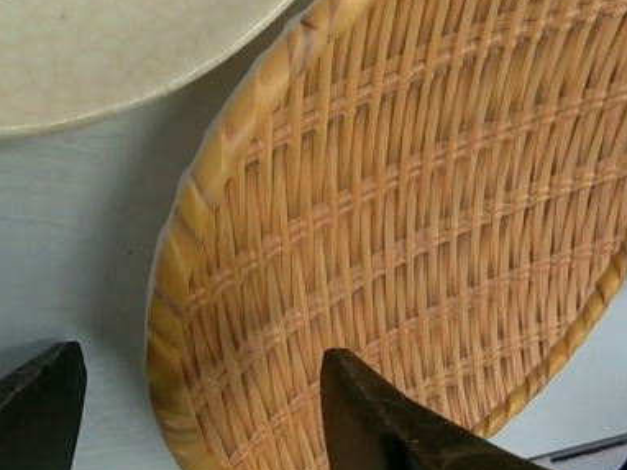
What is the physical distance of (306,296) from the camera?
163 mm

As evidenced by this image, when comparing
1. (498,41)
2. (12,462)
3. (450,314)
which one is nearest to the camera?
(12,462)

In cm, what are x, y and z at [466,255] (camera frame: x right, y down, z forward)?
(4.5, 0.6, 19.8)

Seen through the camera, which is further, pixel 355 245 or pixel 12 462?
pixel 355 245

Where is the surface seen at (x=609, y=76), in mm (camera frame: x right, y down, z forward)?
(78, -42, 187)

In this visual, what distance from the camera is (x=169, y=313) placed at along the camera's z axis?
0.419 feet

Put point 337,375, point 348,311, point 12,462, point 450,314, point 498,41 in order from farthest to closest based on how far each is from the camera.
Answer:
point 450,314 → point 348,311 → point 498,41 → point 337,375 → point 12,462

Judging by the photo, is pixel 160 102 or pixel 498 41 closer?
pixel 160 102

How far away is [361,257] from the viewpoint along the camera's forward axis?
0.172 metres

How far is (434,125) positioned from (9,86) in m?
0.098

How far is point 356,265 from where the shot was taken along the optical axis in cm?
17.2

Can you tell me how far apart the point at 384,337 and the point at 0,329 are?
0.108m

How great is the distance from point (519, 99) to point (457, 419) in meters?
0.112

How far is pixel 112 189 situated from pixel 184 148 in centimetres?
1.8

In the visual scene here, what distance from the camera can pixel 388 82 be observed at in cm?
14.3

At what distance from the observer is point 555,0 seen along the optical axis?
6.25 inches

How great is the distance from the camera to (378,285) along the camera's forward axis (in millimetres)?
181

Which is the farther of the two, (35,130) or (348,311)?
(348,311)

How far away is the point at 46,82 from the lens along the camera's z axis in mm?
106

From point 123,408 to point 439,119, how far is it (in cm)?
10.7

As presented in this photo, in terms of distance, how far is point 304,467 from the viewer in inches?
7.44

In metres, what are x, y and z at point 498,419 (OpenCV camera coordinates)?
(0.065, 0.066, 0.236)

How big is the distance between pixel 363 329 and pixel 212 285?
62mm
